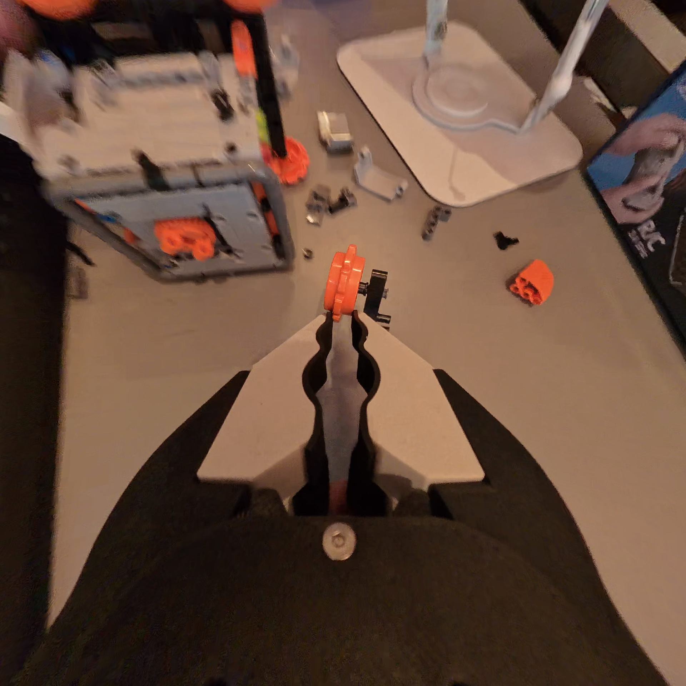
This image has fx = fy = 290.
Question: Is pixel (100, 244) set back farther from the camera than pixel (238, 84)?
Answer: yes

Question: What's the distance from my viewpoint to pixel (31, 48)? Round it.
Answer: 5 inches

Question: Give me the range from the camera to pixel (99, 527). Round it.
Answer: 6 inches

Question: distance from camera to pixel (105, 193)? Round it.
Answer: 5 inches

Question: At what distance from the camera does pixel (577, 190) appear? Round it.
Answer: 10 inches

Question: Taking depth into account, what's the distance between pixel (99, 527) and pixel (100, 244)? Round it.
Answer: 7 inches

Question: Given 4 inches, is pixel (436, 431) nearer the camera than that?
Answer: yes

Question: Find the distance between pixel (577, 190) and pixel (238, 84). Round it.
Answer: 11 inches

